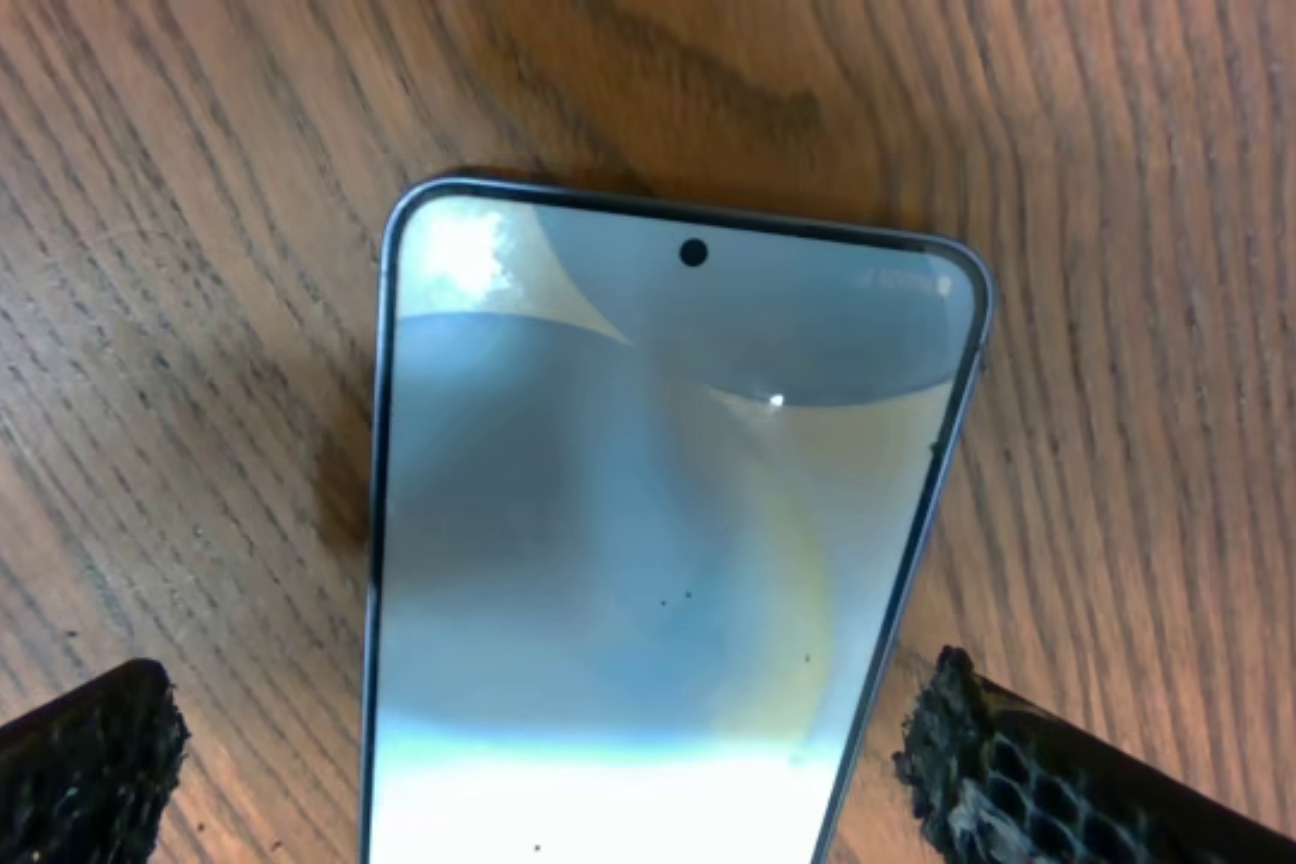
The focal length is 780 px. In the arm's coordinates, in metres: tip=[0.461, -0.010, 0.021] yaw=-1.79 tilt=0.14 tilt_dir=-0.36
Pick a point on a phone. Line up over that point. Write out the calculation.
Phone: at (678, 373)
Spot straight below the gripper: (549, 609)
Offset right in the picture ~ 0.016 m
Offset up in the picture ~ 0.036 m
Picture right, in the arm's axes = (cos(yaw), sin(yaw)) = (cos(-1.79), sin(-1.79)) = (-0.217, -0.976)
Picture up, in the arm's axes = (-sin(yaw), cos(yaw)) = (0.976, -0.217)
Move = offset right * picture right + offset up * picture up = 0.016 * (-0.217, -0.976) + 0.036 * (0.976, -0.217) = (0.032, -0.023) m
New position = tip + move = (0.461, -0.010) + (0.032, -0.023) = (0.493, -0.033) m
Distance to move = sqrt(0.032**2 + (-0.023)**2) = 0.039 m
Lined up to begin with (within 0.02 m)? 0.039 >= 0.02, so no
